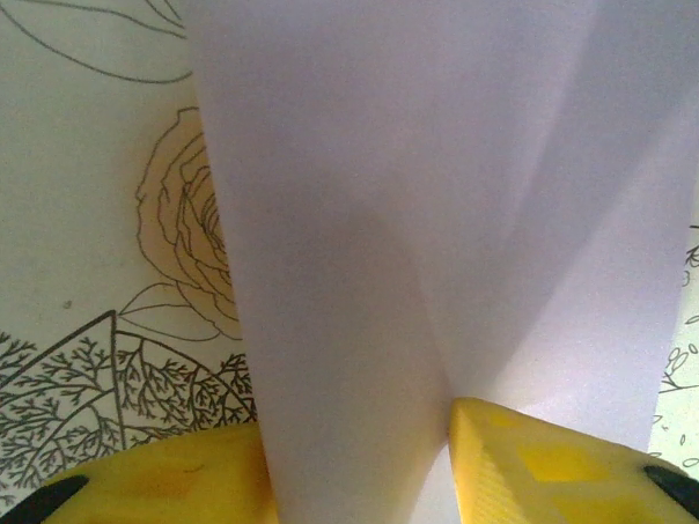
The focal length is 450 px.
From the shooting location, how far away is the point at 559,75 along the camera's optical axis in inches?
2.88

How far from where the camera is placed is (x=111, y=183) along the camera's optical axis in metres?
0.066

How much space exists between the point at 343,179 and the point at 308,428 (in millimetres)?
46

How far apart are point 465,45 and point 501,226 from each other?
3.1cm

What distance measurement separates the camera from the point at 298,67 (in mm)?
64

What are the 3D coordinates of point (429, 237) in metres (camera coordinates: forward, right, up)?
(0.078, 0.014, 0.004)

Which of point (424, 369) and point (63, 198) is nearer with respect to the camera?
point (63, 198)

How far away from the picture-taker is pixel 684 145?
83 mm

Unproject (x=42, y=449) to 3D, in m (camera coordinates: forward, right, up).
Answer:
(0.078, -0.053, -0.033)

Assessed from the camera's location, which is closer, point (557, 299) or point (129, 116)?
point (129, 116)

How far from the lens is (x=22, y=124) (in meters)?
0.061

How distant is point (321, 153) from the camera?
0.226 ft

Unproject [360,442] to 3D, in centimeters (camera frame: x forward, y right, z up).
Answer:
(8.7, 0.2, -3.5)

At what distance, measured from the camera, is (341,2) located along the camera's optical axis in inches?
2.46

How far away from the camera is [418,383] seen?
87 millimetres

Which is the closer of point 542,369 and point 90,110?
point 90,110

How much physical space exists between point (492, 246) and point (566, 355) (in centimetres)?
3.3

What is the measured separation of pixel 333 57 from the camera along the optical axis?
0.212ft

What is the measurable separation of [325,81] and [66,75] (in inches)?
1.37

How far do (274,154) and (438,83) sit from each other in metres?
0.027

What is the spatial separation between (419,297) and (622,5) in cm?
5.8
